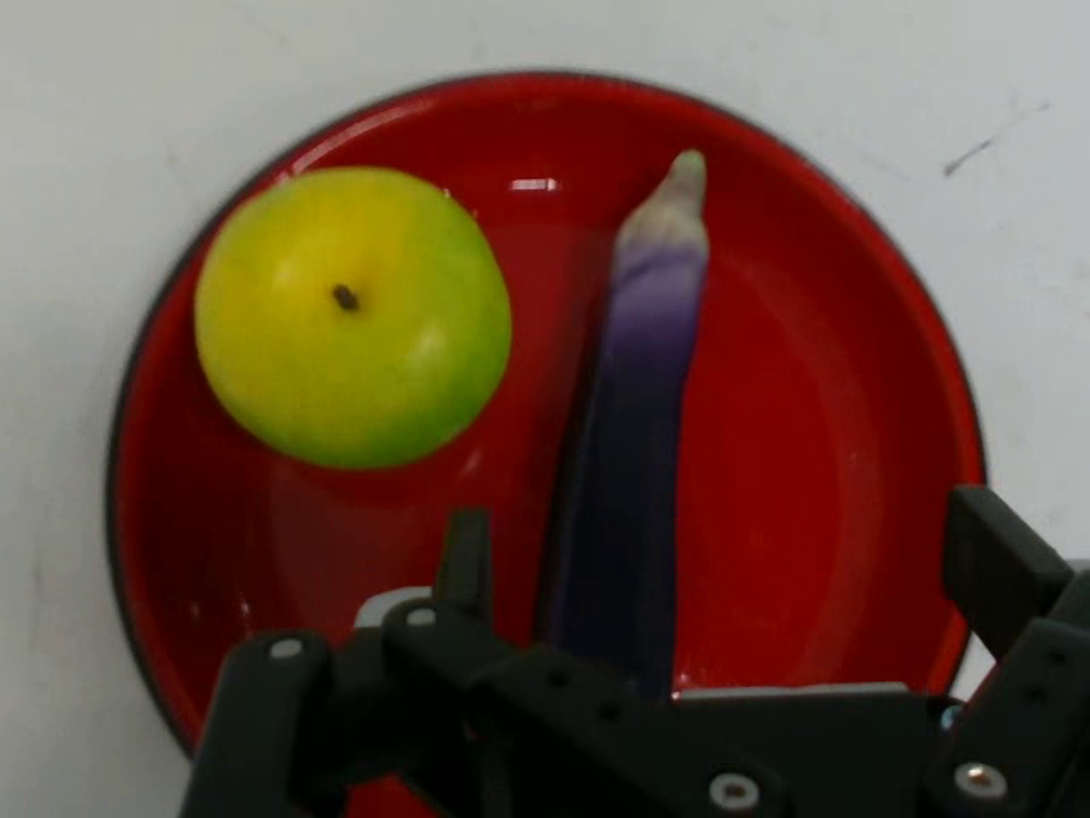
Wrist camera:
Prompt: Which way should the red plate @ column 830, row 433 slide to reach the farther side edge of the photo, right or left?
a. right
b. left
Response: b. left

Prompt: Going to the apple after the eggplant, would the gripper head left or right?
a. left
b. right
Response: a. left

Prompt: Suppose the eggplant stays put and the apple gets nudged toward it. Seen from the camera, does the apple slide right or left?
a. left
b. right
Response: b. right

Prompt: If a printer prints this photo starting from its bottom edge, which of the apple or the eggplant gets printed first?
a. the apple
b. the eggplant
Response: b. the eggplant

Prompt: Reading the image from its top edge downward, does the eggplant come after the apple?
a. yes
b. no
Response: a. yes

